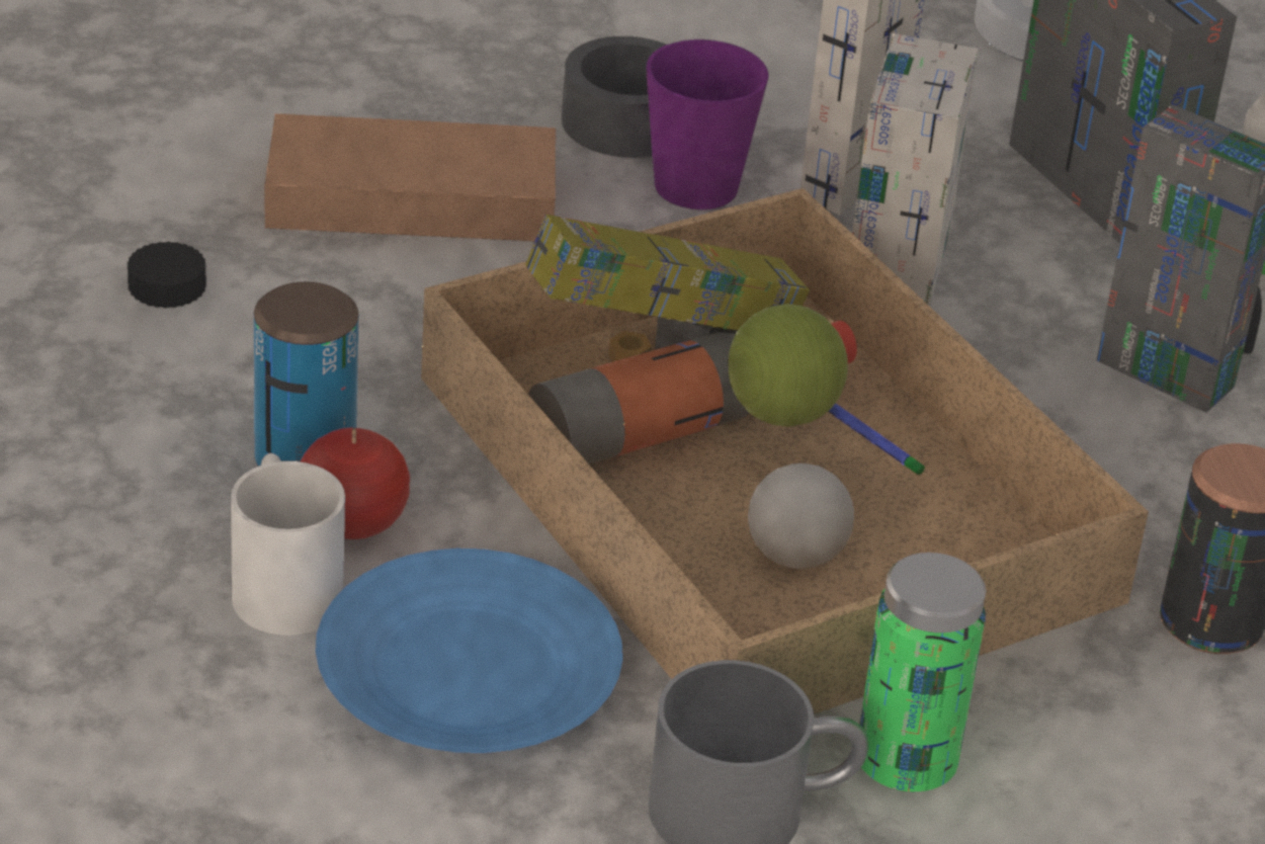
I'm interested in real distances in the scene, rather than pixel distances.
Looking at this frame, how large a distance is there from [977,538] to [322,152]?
0.578 meters

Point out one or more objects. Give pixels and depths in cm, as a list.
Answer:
- jar [922, 671]: 173.4 cm
- box [1188, 259]: 206.7 cm

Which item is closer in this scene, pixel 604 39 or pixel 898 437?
pixel 898 437

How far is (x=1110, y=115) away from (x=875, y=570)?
18.81 inches

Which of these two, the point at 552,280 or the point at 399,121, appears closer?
the point at 552,280

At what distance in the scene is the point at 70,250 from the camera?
217.8 centimetres

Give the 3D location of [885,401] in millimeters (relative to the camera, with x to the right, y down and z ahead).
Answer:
(173, -14, 2097)

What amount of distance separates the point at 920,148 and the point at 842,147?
5.48 inches

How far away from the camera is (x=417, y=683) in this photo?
183.7cm

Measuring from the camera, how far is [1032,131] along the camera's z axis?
234.5 centimetres

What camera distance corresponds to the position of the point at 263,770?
69.89 inches

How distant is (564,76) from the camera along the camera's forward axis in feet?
7.656

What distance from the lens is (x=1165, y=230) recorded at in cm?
206.8

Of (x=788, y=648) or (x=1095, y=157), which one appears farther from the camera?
(x=1095, y=157)

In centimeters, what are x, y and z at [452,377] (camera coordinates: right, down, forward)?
(-12.0, -3.0, 203.8)

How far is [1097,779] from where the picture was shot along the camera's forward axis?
1818mm

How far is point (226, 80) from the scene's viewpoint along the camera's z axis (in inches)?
93.47

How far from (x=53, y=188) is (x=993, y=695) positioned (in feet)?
2.668
